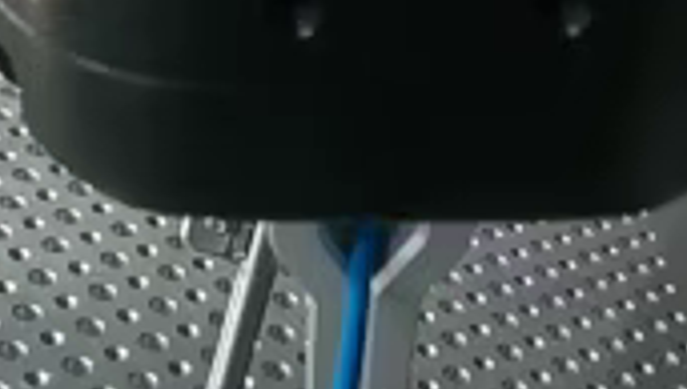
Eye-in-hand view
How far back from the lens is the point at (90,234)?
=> 0.418 meters
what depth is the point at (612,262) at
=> 0.497 meters
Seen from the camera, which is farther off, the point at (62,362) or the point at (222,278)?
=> the point at (222,278)
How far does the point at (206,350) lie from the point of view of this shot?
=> 0.380 meters
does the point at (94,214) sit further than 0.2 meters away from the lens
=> yes
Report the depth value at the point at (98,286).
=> 0.394 meters
